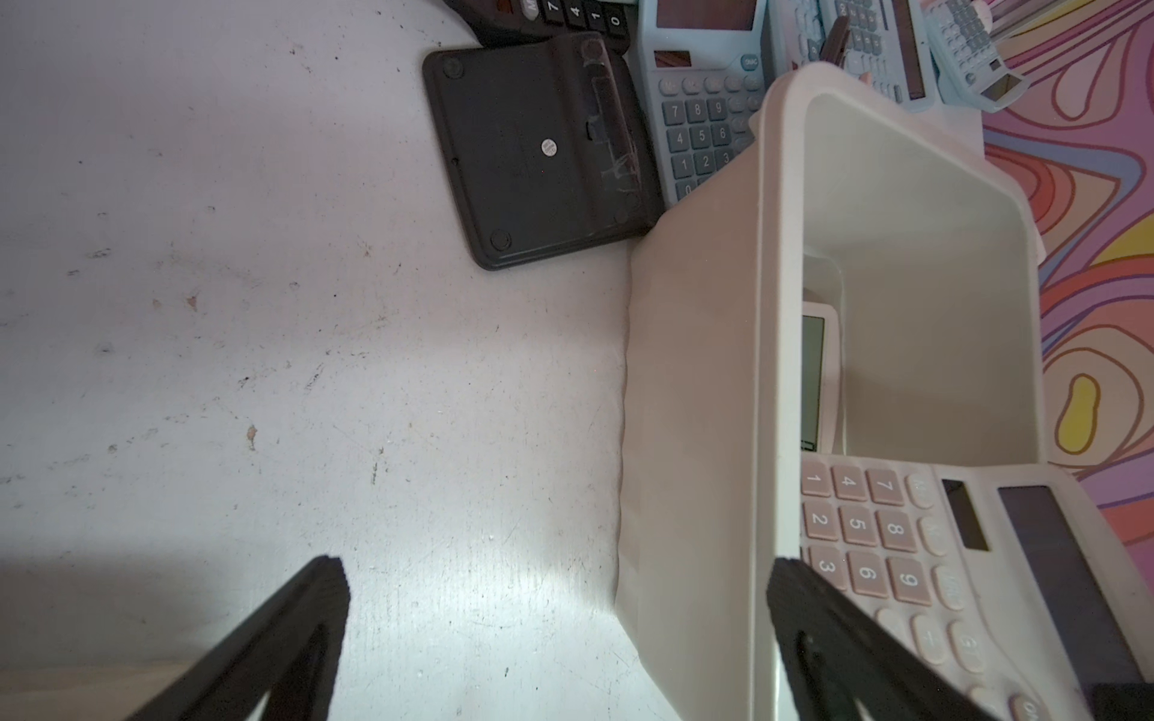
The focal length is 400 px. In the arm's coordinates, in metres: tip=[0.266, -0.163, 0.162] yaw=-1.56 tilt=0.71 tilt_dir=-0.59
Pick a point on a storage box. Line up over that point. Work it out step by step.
Storage box: pixel (859, 216)
Spot straight below the gripper: (464, 476)
Gap right in the picture ≈ 0.224 m
Gap up in the picture ≈ 0.147 m
Picture right, in the arm's axes = (cos(yaw), sin(yaw)) = (cos(-1.56), sin(-1.56)) = (0.011, -1.000)
Picture up, in the arm's axes = (-sin(yaw), cos(yaw)) = (1.000, 0.011)
Move = gap right × picture right + gap up × picture up = 0.224 × (0.011, -1.000) + 0.147 × (1.000, 0.011) = (0.149, -0.222) m
New position = tip + move = (0.266, -0.163) + (0.149, -0.222) = (0.415, -0.385) m
Distance to move = √(0.149² + (-0.222)²) = 0.267 m
Already lined up (within 0.02 m)? 0.267 ≥ 0.02, so no
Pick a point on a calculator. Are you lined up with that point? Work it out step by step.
Calculator: pixel (983, 562)
Spot straight below the gripper: (464, 476)
Gap right in the picture ≈ 0.212 m
Gap up in the picture ≈ -0.032 m
Picture right, in the arm's axes = (cos(yaw), sin(yaw)) = (cos(-1.56), sin(-1.56)) = (0.011, -1.000)
Picture up, in the arm's axes = (-sin(yaw), cos(yaw)) = (1.000, 0.011)
Move = gap right × picture right + gap up × picture up = 0.212 × (0.011, -1.000) + (-0.032) × (1.000, 0.011) = (-0.030, -0.212) m
New position = tip + move = (0.266, -0.163) + (-0.030, -0.212) = (0.236, -0.375) m
Distance to move = √((-0.030)² + (-0.212)²) = 0.214 m
Lined up (within 0.02 m)? 0.214 ≥ 0.02, so no
